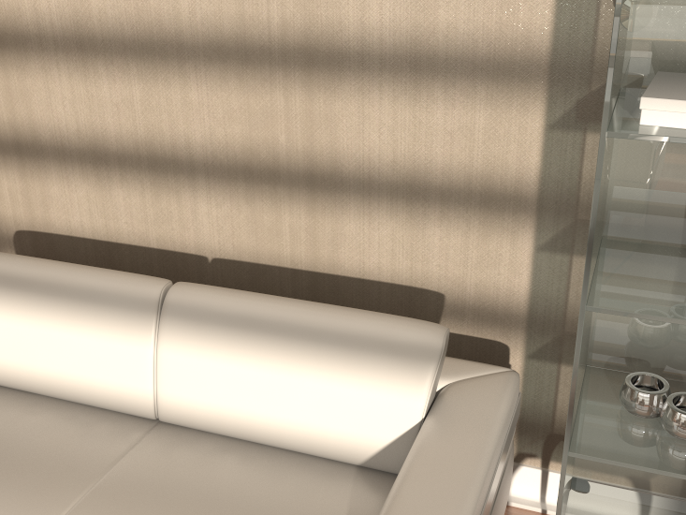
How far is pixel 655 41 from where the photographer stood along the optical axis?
1.60 meters

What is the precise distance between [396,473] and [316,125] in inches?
36.5

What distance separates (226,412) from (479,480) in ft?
2.29

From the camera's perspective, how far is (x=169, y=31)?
2280mm

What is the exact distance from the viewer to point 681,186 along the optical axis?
169 centimetres

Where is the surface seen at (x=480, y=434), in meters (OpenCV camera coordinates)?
(0.30, 0.38, 1.79)

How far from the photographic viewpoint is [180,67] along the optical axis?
231cm

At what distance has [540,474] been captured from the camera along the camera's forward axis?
2.39 meters

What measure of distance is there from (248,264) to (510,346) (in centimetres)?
80

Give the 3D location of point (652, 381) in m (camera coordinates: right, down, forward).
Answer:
(0.66, 0.26, 1.75)

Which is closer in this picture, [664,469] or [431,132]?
[664,469]

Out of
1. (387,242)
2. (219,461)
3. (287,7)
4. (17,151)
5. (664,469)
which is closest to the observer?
(664,469)

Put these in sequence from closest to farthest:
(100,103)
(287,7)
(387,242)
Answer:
(287,7), (387,242), (100,103)

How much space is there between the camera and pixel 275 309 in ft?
6.57

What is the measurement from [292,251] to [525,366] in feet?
2.42

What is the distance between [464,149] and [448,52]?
0.80 feet

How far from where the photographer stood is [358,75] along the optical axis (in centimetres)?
214

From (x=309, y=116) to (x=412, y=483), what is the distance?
104 cm

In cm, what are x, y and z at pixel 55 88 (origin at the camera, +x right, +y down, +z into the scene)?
(-86, -50, 249)

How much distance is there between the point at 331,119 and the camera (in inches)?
87.1

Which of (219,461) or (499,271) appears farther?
(499,271)

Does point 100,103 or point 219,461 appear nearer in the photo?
point 219,461

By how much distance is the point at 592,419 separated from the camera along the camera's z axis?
171 cm
